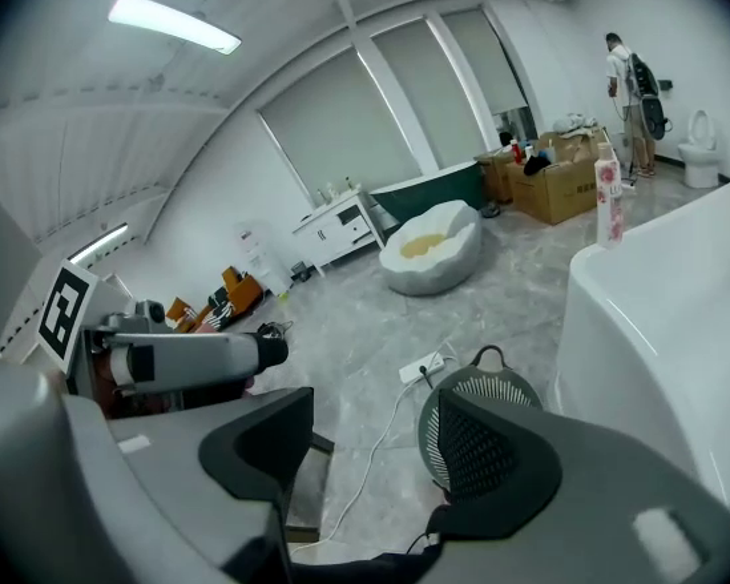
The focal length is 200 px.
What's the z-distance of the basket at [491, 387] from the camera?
52.7cm
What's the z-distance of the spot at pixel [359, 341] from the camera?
134.7cm
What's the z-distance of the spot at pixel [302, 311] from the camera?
221.2cm
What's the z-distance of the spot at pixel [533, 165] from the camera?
107.9cm
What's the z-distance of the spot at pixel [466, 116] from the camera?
190.4cm
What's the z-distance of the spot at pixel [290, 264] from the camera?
323.3cm
